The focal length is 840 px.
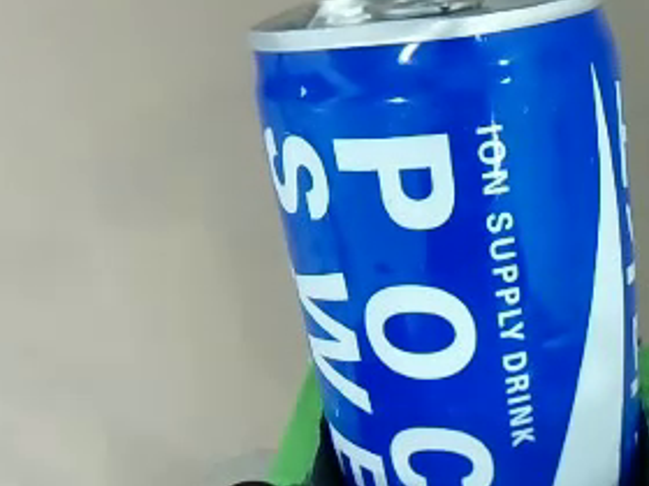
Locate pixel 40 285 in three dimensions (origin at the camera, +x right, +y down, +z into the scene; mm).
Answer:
(-93, 15, 266)

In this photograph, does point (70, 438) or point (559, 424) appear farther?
point (70, 438)

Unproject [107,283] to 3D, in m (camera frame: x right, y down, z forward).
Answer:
(-0.065, 0.013, 0.248)

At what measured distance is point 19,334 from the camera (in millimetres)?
281

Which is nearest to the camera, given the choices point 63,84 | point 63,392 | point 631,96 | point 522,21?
point 522,21

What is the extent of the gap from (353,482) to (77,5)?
15.7 centimetres

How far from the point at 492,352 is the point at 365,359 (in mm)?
17

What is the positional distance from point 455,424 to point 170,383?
0.156 meters

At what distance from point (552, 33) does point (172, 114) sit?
141mm

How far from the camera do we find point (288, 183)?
10.6 cm

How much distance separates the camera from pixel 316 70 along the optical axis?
0.095 metres

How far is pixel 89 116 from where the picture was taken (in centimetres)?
23.0

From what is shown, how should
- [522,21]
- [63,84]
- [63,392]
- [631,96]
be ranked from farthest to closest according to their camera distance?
[63,392] → [63,84] → [631,96] → [522,21]

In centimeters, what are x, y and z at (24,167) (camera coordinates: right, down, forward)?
(-9.4, -2.1, 25.2)

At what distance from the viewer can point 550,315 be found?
0.100 metres

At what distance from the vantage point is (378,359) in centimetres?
10.7

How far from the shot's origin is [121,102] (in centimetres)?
22.2

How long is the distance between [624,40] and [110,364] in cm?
18.3

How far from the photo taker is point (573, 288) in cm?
10.0

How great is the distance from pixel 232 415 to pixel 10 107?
114 millimetres

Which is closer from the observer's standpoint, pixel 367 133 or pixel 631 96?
pixel 367 133

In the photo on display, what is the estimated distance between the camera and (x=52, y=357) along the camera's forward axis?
0.275 metres
